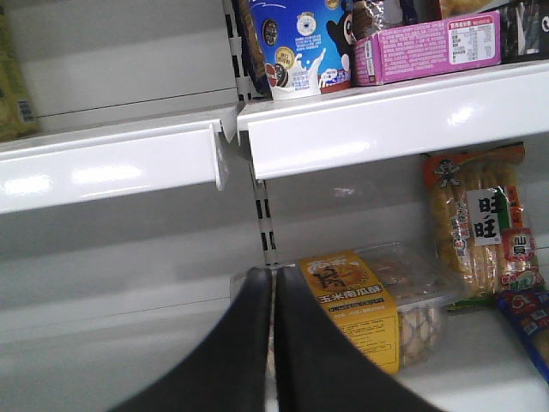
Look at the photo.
[request] From the camera, how far is the yellow label at pixel (360, 300)? Measure in millimeters. Digits only.
[reply] 407
[request] From the camera, how far is the spot at (78, 48)? Measure in millimeters. Digits only.
[reply] 532
[request] From the camera, how far is the spot at (212, 124)? Measure in millimeters. Digits only.
[reply] 227
[request] From the camera, how far is the spot at (72, 70)? Measure in millimeters. Digits only.
[reply] 536
[request] From the camera, how far is the spot at (338, 389)? Measure in millimeters. Digits only.
[reply] 64
